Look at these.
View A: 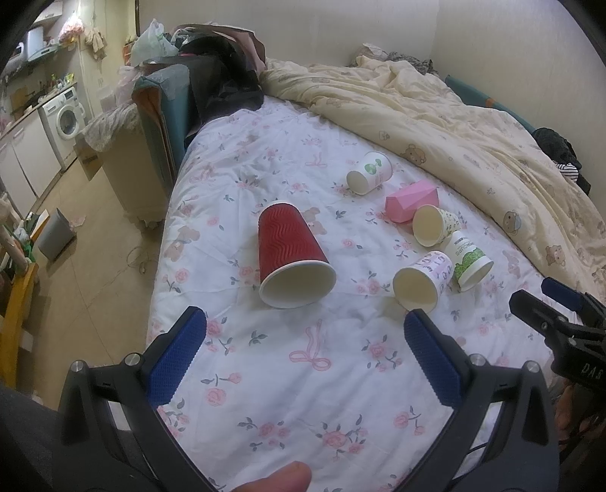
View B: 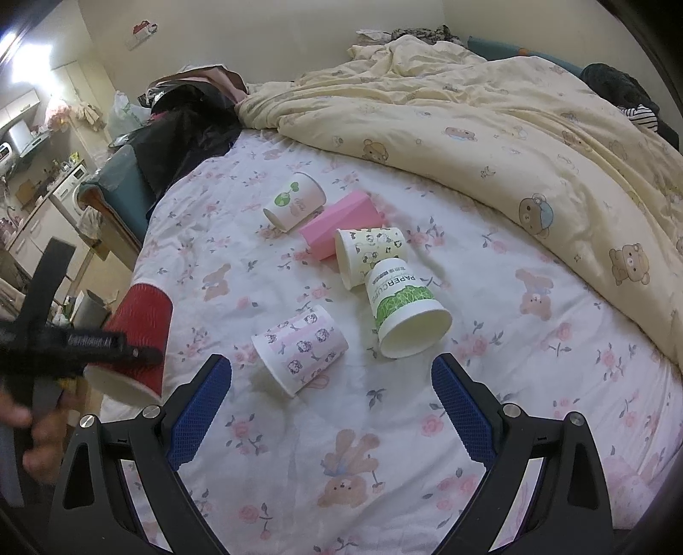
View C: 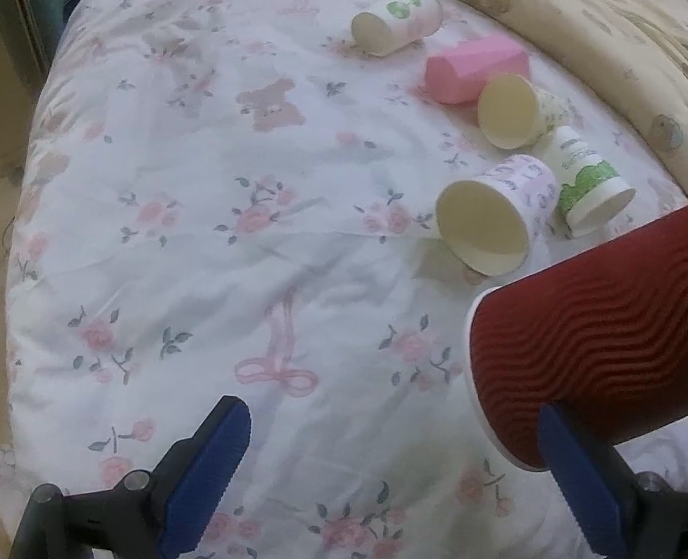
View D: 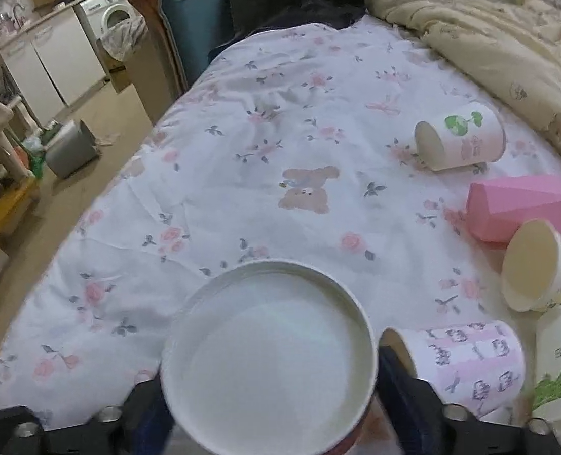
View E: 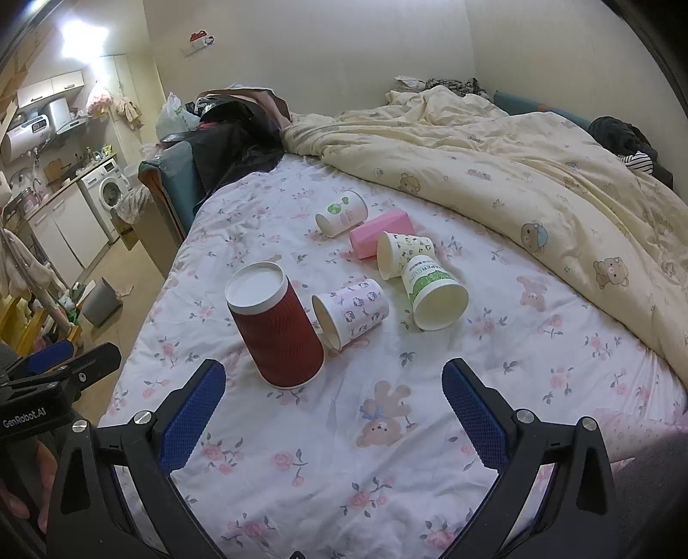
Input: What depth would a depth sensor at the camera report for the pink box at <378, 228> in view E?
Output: 16 inches
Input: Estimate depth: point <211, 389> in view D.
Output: 3 inches
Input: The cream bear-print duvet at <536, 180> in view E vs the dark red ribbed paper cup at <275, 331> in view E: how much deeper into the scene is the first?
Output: 7 inches
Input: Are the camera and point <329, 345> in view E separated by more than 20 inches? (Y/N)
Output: N
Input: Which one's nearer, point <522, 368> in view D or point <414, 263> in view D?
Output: point <522, 368> in view D
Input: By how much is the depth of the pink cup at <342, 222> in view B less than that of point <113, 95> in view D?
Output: 59 inches
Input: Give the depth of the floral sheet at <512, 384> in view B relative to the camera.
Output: 7 inches
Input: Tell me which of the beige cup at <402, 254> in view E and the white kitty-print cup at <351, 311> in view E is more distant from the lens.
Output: the beige cup
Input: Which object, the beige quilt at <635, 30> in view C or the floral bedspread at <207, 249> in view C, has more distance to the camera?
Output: the beige quilt
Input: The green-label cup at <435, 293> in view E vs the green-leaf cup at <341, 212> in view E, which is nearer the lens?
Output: the green-label cup
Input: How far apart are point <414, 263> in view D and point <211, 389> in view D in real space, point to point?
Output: 8 inches
